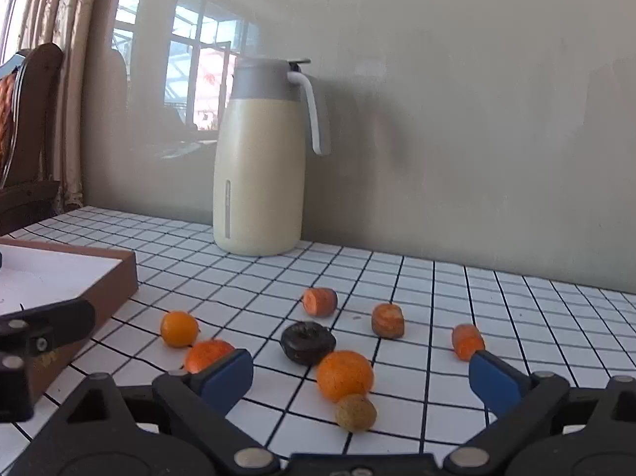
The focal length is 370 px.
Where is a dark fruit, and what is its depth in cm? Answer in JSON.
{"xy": [307, 342], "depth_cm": 28.4}
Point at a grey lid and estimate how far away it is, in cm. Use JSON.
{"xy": [261, 78], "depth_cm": 41.9}
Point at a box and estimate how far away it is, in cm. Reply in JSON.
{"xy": [105, 284], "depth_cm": 28.8}
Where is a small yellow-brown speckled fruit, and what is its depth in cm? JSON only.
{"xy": [356, 413], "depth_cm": 21.8}
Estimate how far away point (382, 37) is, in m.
0.492
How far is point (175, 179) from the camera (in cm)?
63.9
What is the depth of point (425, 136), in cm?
53.1
